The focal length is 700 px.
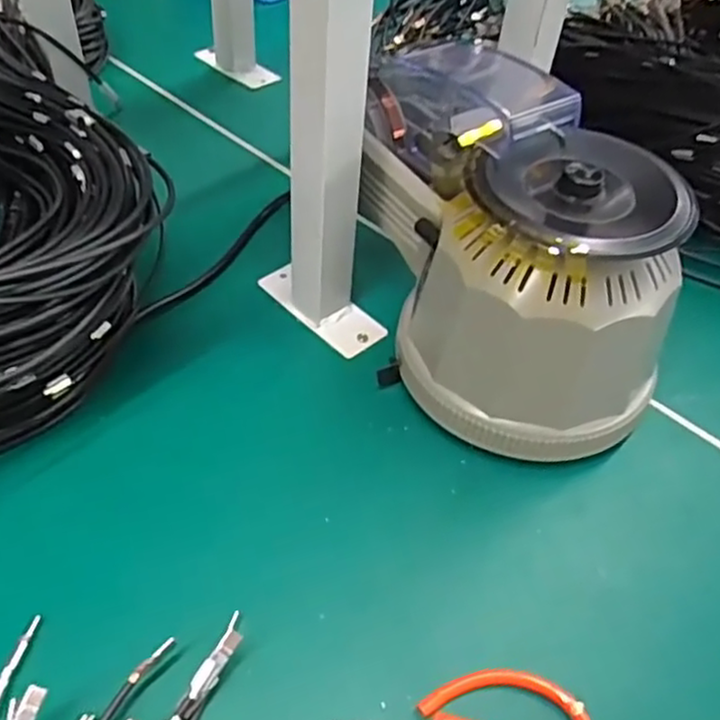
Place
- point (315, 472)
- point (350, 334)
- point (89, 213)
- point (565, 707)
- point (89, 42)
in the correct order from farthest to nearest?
point (89, 42)
point (350, 334)
point (315, 472)
point (89, 213)
point (565, 707)

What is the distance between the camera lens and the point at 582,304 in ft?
1.143

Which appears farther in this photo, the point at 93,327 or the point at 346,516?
the point at 93,327

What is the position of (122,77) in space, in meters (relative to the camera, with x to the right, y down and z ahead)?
(-0.241, -0.287, 0.707)

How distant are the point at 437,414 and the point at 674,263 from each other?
0.510 ft

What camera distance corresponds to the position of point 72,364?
423mm

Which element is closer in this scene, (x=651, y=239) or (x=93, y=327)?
(x=651, y=239)

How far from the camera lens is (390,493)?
0.400 m

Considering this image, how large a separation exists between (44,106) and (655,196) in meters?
0.358

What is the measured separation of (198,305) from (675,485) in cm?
32.9

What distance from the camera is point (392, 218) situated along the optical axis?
18.14 inches

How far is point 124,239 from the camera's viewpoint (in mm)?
358

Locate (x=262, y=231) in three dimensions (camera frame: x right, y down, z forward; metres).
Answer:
(-0.075, -0.098, 0.533)

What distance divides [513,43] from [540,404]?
0.260 metres

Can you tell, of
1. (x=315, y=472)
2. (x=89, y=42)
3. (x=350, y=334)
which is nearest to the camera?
(x=315, y=472)

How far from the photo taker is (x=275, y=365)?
45.7cm

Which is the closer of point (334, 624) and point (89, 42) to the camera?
point (334, 624)

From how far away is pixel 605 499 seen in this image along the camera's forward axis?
41.3 cm

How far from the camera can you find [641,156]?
38.8cm

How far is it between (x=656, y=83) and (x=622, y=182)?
0.794ft

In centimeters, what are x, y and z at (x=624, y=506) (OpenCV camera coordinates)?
(15.7, 8.7, 41.3)

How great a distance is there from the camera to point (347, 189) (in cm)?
41.9
